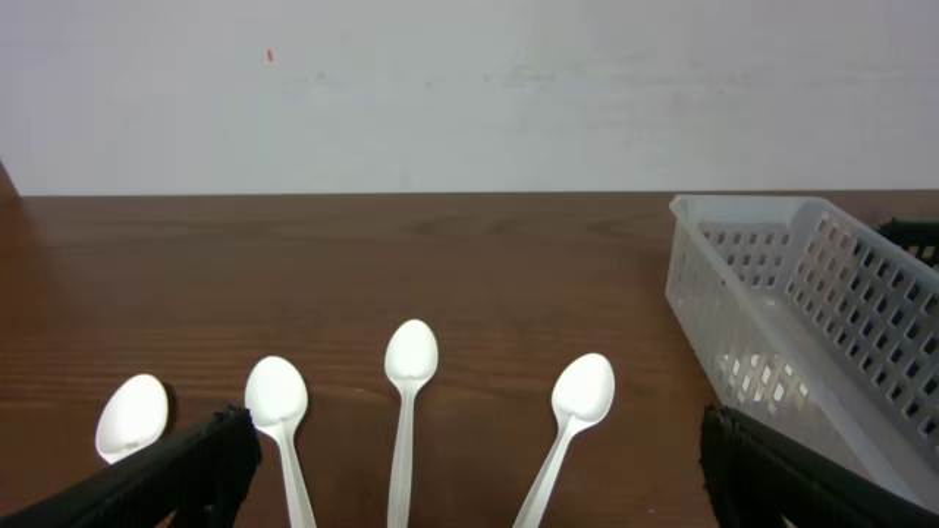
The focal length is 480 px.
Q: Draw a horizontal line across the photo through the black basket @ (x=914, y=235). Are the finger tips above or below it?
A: below
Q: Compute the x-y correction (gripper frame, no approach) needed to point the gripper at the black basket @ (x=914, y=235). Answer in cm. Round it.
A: 33 to the right, 6 down
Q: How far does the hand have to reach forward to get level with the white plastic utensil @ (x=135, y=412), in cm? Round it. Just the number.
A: 15
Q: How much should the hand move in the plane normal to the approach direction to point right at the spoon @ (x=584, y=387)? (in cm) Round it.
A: 7 to the right, 14 down
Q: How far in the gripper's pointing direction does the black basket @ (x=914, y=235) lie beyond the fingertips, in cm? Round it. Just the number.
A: 26
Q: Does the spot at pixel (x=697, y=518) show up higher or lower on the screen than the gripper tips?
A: lower
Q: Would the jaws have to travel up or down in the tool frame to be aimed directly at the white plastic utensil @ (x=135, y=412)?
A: down
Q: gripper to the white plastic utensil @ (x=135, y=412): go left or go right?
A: left
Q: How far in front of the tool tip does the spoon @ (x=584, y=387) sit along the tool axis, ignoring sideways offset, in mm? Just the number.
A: 178
